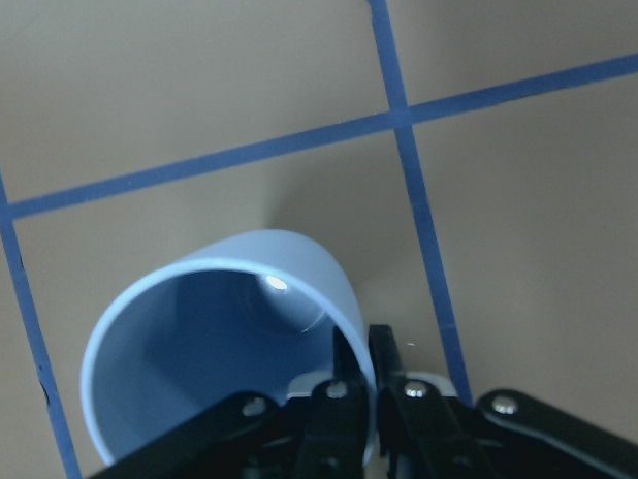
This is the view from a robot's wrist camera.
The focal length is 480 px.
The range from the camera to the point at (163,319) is 17.8 cm.
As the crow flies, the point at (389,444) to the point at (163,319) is 9.8 cm.
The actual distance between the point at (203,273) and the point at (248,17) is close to 14.5 cm.
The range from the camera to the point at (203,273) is 20.7 cm.
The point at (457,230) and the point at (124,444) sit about 18.8 cm from each other.
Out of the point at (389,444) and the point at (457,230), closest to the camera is the point at (389,444).
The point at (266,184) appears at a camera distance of 26.8 cm.
